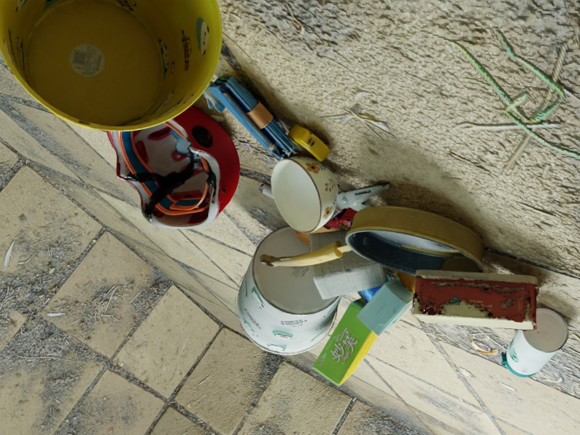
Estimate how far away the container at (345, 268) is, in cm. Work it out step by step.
Endpoints: (314, 283), (384, 268)
True span ~ 11.9 cm
Apparent span = sqrt((384 - 314)**2 + (283 - 268)**2) = 72 px
Focal length ~ 670 px
Distance from the camera = focal length * true span / apparent span = 670 * 11.9 / 72 = 110.7 cm
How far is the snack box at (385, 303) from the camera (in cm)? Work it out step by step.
Endpoints: (405, 287), (367, 327)
True span ~ 9.3 cm
Apparent span = sqrt((405 - 367)**2 + (327 - 287)**2) = 55 px
Distance from the camera = focal length * true span / apparent span = 670 * 9.3 / 55 = 113.3 cm
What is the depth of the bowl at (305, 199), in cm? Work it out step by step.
Endpoints: (305, 156), (305, 232)
True span ~ 11.2 cm
Apparent span = 232 - 156 = 76 px
Distance from the camera = focal length * true span / apparent span = 670 * 11.2 / 76 = 98.7 cm
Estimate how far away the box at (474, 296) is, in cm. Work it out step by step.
Endpoints: (413, 296), (536, 303)
True span ~ 17.2 cm
Apparent span = sqrt((536 - 413)**2 + (303 - 296)**2) = 123 px
Distance from the camera = focal length * true span / apparent span = 670 * 17.2 / 123 = 93.7 cm
